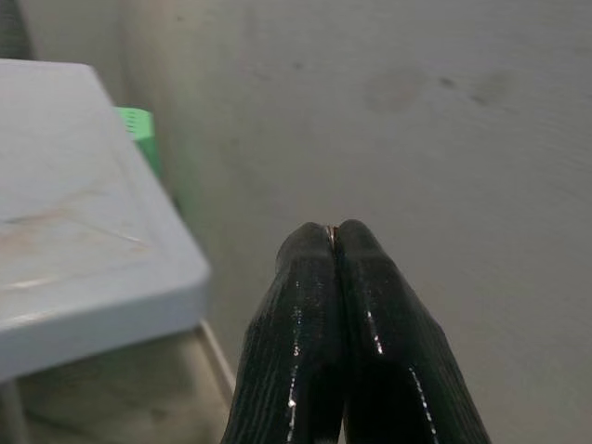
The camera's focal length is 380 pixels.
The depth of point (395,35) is 35 cm.
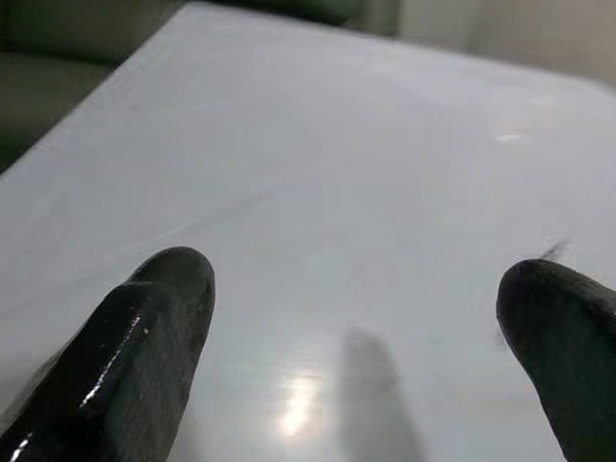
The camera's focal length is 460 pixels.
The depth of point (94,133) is 29 cm.
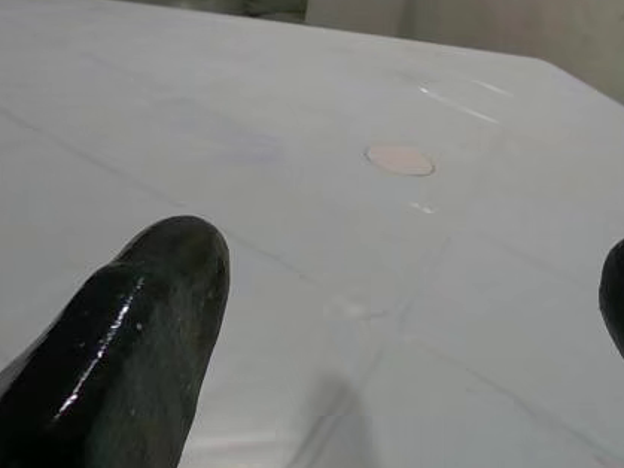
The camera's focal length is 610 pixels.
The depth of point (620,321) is 9 cm.
